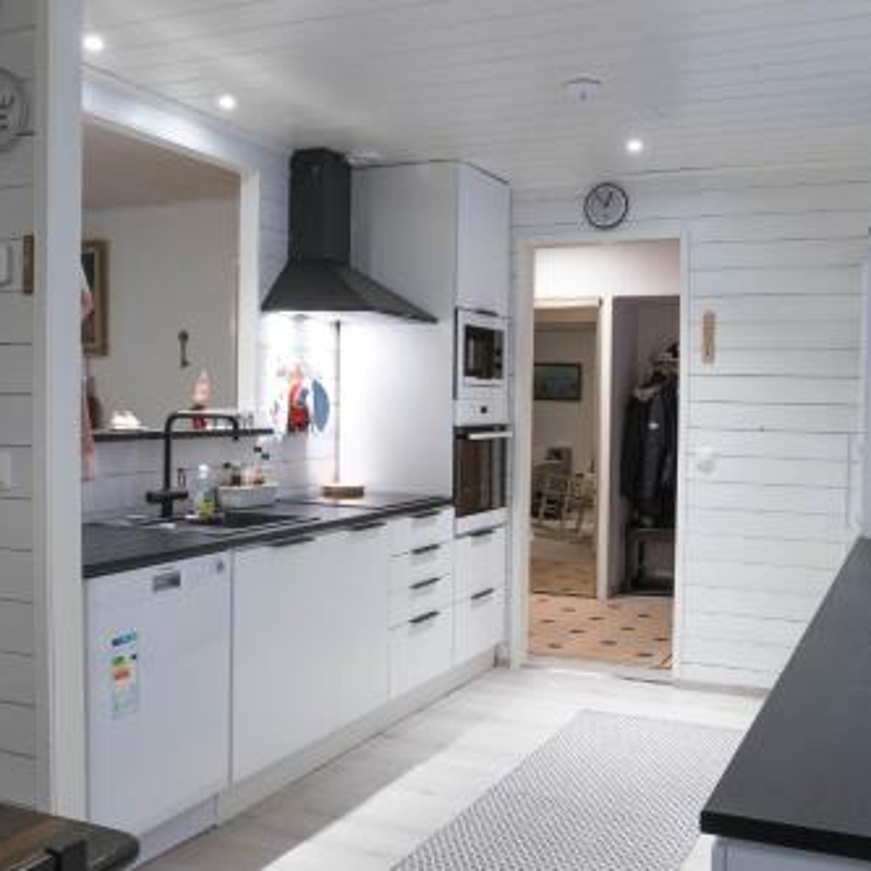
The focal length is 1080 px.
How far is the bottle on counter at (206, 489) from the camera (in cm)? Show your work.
Edges: (202, 463), (205, 521)
Actual size ≈ 20.5 cm
Size in the image = √((205 − 202)² + (521 − 463)²) = 58 px
Distance from the camera = focal length × actual size / size in the image = 1080 × 20.5 / 58 = 381.7 cm
